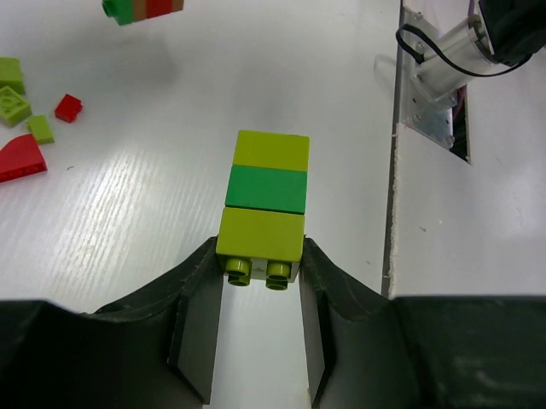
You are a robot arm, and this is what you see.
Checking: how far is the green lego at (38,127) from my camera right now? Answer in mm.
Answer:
208 mm
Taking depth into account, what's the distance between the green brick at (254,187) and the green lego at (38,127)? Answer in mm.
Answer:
164 mm
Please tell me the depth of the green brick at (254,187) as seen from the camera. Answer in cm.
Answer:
13.4 cm
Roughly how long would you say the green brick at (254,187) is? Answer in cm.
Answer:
3.1 cm
